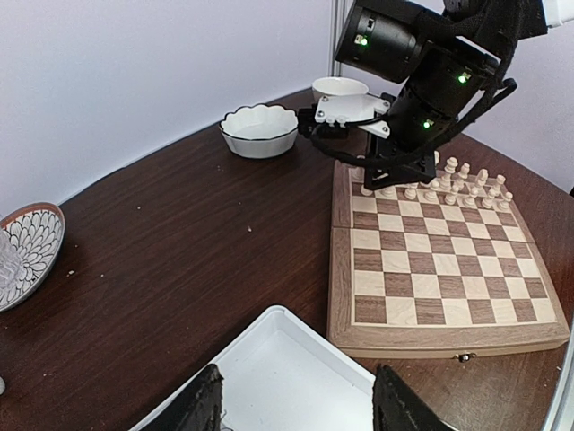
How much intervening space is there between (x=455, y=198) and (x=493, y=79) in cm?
22.8

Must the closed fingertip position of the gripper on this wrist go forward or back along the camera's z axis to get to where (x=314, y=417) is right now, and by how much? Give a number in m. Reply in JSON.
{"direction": "forward", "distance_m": 0.126}

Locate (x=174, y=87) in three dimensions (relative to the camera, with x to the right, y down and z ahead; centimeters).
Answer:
(-23.0, -26.0, 50.3)

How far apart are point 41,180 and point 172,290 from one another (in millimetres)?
343

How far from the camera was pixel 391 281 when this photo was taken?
292 mm

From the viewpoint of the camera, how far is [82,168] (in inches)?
17.29

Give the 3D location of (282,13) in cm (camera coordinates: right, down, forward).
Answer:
(-3.1, -48.3, 57.8)

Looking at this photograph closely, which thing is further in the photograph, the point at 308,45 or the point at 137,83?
the point at 308,45

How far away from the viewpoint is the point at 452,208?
37.0cm

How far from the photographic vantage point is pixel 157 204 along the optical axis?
41.2cm

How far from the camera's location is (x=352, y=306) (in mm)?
274

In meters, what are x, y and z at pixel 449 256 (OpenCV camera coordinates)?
(0.176, 0.036, 0.313)

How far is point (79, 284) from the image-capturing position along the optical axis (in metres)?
0.310

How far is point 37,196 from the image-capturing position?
39.1 centimetres

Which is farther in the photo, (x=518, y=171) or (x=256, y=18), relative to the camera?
(x=256, y=18)

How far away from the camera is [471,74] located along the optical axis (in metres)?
0.183

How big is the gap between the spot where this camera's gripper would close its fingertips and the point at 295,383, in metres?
0.172

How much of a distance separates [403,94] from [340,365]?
0.242m

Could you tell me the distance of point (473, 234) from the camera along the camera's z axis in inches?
13.26

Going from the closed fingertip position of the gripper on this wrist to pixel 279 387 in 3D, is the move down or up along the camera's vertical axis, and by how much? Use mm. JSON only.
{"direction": "down", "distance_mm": 90}

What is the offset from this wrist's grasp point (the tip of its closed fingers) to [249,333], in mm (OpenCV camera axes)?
(-39, 38, 147)

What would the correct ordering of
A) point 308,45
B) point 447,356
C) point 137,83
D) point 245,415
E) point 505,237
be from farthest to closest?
point 308,45 > point 137,83 > point 505,237 > point 447,356 > point 245,415

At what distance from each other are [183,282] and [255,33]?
539 millimetres

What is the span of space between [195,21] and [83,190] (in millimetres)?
370

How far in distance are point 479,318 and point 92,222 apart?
518 millimetres

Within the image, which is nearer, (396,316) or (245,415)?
(245,415)

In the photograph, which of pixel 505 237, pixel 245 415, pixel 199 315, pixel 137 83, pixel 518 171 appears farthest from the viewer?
pixel 518 171
